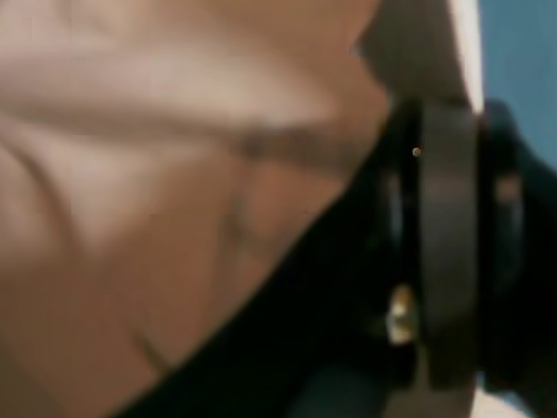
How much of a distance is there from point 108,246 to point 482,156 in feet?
0.473

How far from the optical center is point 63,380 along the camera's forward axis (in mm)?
223

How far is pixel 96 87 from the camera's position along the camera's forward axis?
0.211 metres

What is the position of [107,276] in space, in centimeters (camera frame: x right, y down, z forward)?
(-4.6, 1.9, 21.7)

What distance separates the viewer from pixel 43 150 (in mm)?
219

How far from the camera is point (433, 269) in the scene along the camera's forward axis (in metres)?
0.091

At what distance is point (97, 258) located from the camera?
218 mm

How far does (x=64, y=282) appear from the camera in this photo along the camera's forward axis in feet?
0.727

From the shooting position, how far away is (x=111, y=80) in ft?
0.685

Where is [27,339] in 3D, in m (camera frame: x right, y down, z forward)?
(-0.069, 0.038, 0.226)

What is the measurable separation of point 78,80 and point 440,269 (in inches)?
5.92

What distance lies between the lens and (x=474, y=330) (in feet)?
0.306

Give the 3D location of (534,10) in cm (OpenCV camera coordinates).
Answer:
(6.7, -5.3, 16.8)

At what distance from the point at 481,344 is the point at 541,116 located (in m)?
0.094

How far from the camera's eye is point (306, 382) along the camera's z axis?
0.067 m
